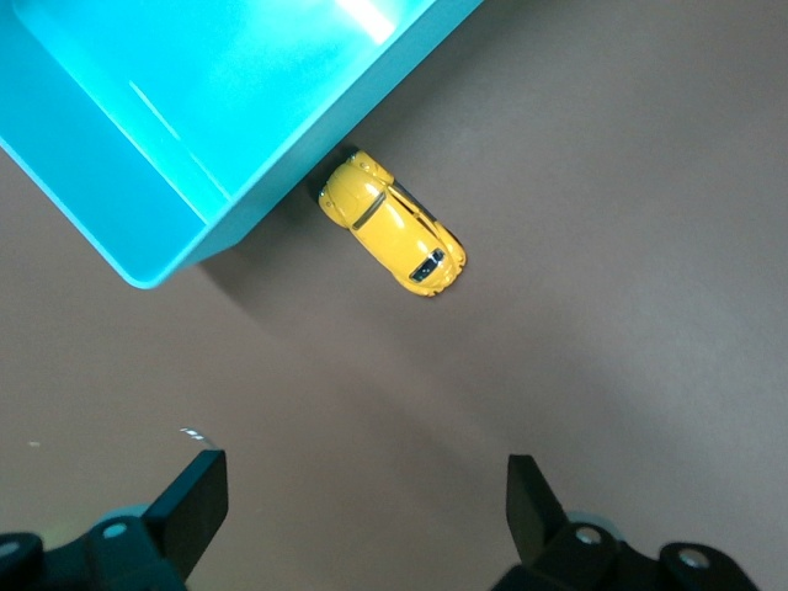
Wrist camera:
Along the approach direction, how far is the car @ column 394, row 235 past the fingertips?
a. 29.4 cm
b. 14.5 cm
b
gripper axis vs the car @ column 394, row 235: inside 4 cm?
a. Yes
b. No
b
